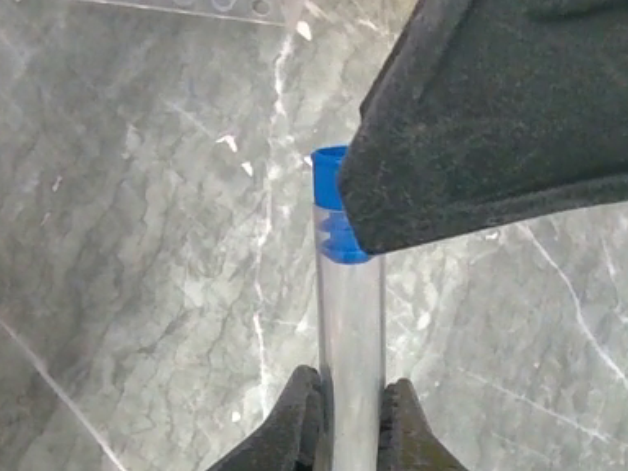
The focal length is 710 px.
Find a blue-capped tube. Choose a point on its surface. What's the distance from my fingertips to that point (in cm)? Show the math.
Where the fingertips would meet: at (363, 391), depth ≈ 14.9 cm
Blue-capped tube: at (349, 270), depth ≈ 12.0 cm
Forward = object depth - fingertip depth = 12.0 - 14.9 = -2.9 cm
Right of the fingertips ≈ -0.1 cm
Down from the fingertips ≈ -2.4 cm
Total distance = sqrt(forward^2 + right^2 + down^2) = sqrt((-2.9)^2 + (-0.1)^2 + (-2.4)^2) = 3.8 cm
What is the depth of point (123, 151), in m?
0.320
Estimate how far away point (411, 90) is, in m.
0.080
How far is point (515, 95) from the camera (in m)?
0.079
